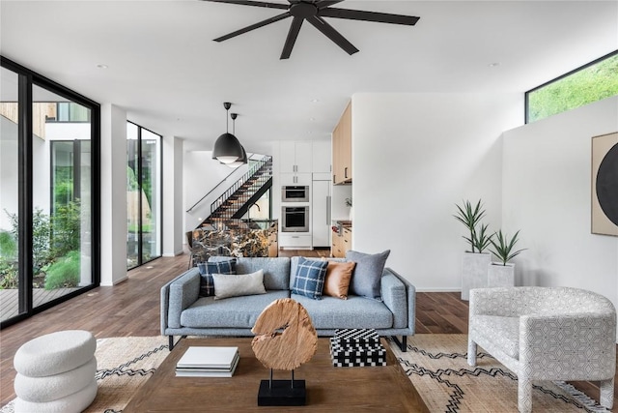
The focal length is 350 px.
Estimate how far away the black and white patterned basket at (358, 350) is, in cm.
189.8
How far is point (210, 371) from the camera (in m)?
1.769
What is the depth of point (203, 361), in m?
1.773
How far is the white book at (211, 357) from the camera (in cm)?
184.6
